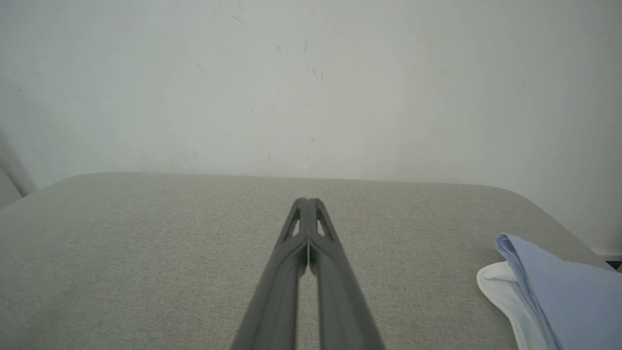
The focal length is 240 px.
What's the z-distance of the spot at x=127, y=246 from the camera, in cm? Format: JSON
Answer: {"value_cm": 31.5}
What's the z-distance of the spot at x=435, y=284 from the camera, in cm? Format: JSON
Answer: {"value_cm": 25.5}
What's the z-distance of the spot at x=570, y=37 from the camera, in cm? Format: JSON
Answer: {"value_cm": 44.1}
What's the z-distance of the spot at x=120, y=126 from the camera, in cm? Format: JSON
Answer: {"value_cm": 69.8}
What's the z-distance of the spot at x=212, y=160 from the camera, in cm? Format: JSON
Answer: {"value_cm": 71.1}
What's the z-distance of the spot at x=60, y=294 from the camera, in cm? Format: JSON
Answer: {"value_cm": 25.2}
